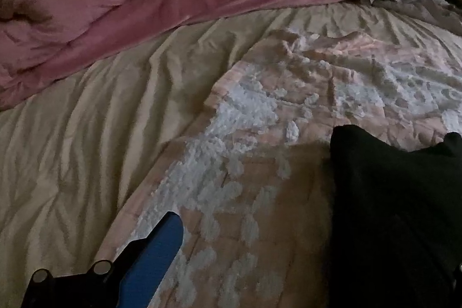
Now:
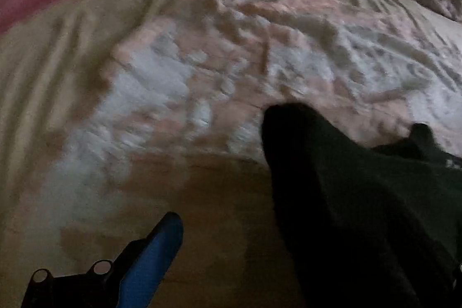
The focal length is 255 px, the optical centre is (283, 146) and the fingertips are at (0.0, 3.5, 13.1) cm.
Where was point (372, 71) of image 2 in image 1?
[413, 98]
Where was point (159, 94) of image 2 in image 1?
[254, 117]
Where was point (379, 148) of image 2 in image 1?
[418, 151]
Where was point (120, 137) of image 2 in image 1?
[231, 145]
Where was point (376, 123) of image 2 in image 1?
[417, 134]
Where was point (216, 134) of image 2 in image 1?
[306, 144]
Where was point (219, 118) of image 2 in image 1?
[304, 134]
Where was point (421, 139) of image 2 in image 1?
[452, 144]
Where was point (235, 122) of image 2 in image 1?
[318, 136]
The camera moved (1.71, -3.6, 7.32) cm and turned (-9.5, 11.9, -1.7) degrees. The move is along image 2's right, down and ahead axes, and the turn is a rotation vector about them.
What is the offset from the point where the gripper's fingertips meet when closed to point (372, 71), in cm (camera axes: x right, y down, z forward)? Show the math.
Same point in image 1: (413, 98)
Lens distortion: too large to triangulate
Estimated depth ≈ 28.6 cm
Right of the camera ≈ 10.7 cm
Down from the camera ≈ -9.0 cm
From the fingertips = (right, down, depth) - fingertips = (10.7, -9.0, 28.6) - (0.0, 3.5, 13.1) = (10.7, -12.5, 15.5) cm
Would the fingertips close on that exact spot? no
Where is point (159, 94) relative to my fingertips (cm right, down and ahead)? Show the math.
Same point in image 1: (254, 117)
Lens distortion: too large to triangulate
Estimated depth ≈ 19.1 cm
Right of the camera ≈ -10.4 cm
Down from the camera ≈ -4.3 cm
From the fingertips = (right, down, depth) - fingertips = (-10.4, -4.3, 19.1) - (0.0, 3.5, 13.1) = (-10.4, -7.8, 6.0) cm
Would the fingertips close on that exact spot? no
